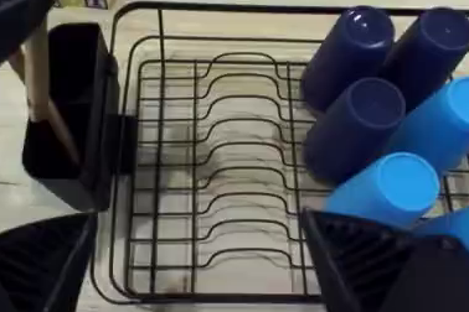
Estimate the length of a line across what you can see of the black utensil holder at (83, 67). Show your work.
True size ~ 14.7 cm
Edge pixels: (63, 199), (102, 38)
Size in pixels = sqrt((102 - 63)**2 + (199 - 38)**2) = 166 px
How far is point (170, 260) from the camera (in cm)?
46.0
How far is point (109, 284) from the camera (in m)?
0.451
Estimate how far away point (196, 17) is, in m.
0.574
